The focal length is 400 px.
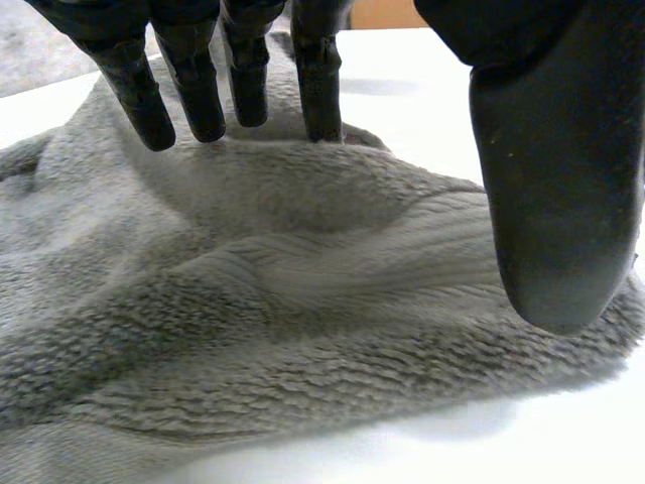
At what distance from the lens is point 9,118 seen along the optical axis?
1.641 ft
